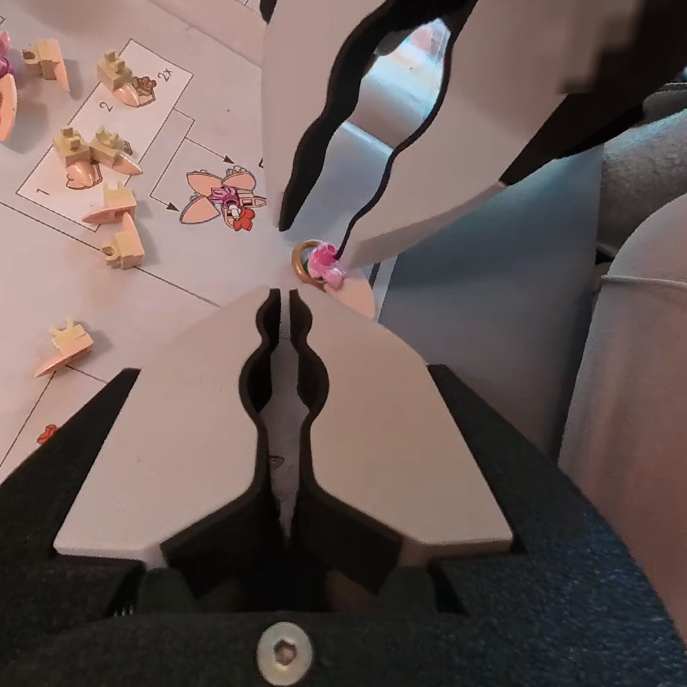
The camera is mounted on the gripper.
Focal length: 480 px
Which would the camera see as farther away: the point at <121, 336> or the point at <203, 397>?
The point at <121, 336>

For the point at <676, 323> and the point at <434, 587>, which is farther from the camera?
The point at <676, 323>

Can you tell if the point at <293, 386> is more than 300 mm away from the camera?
No

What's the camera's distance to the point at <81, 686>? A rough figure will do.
Around 46 mm

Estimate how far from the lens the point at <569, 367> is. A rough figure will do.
Around 213 mm

